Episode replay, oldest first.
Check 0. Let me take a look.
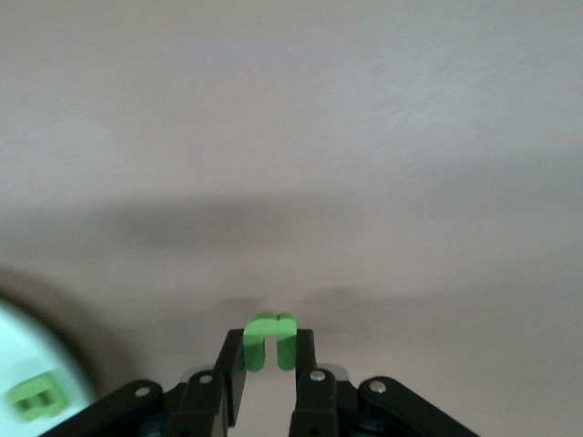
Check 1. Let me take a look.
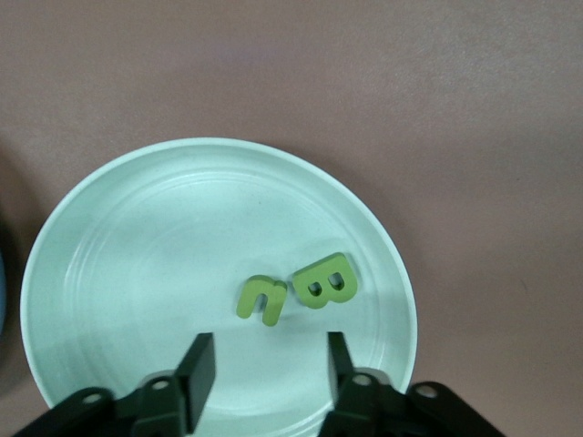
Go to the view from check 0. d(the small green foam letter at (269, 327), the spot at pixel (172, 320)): 8.5 centimetres.
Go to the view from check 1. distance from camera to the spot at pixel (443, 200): 18.6 centimetres.
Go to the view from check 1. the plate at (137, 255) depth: 19.1 centimetres.
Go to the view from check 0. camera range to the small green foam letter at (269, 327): 13.9 centimetres.
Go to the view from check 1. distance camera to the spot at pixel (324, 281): 18.3 centimetres.
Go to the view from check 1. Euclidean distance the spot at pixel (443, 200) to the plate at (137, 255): 16.6 centimetres.
